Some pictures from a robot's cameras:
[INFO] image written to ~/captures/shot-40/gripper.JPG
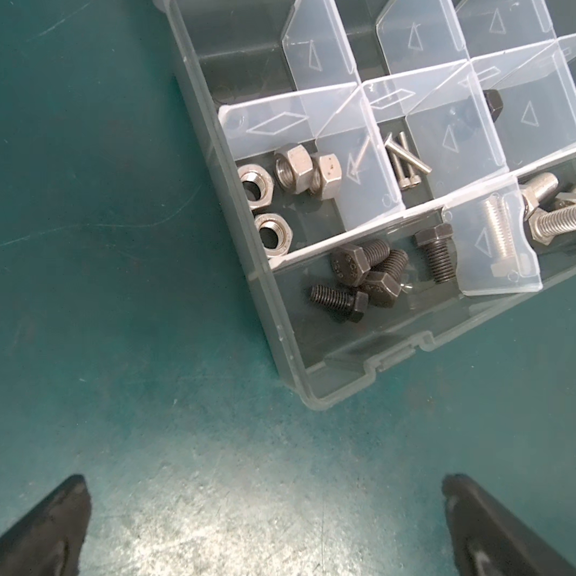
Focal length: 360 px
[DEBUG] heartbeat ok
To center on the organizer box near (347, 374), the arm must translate right.
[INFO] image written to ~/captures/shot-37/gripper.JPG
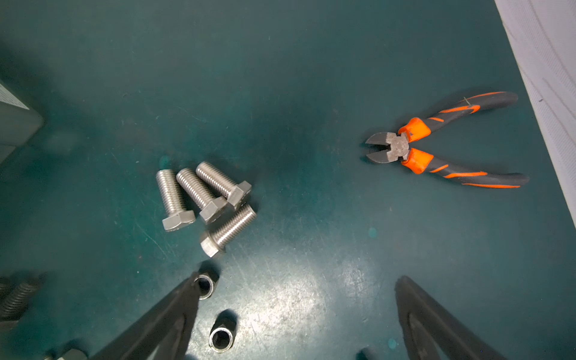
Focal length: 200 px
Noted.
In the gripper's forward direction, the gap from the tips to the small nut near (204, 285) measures 0.066m.
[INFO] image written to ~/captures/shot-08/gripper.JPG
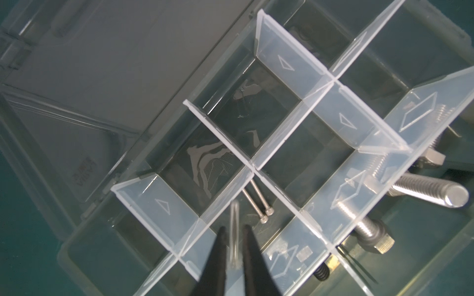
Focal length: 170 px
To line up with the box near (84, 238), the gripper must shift left.
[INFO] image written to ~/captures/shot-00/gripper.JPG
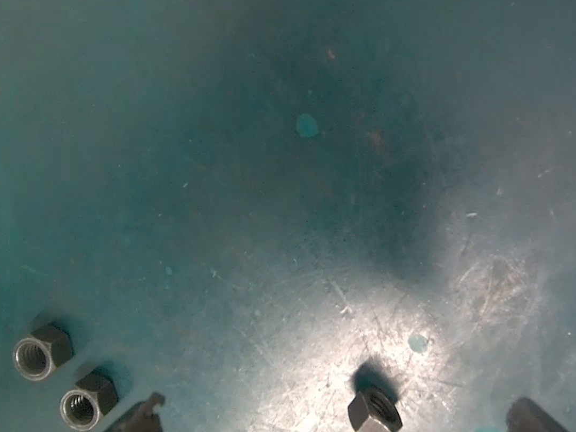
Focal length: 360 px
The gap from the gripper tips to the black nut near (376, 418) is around 0.063m.
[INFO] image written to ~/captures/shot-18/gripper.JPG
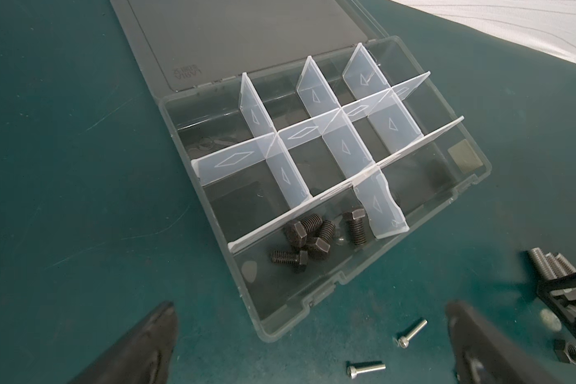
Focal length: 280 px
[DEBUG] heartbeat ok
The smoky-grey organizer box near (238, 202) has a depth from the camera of 0.256m.
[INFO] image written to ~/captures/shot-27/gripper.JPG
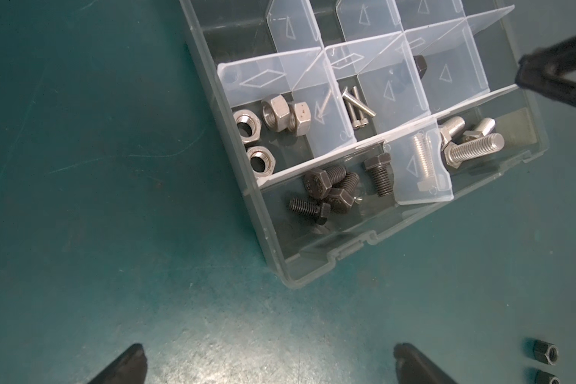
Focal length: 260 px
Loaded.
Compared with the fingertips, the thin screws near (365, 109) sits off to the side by 0.089m to the right.
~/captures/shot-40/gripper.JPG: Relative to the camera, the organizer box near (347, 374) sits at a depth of 0.179m.
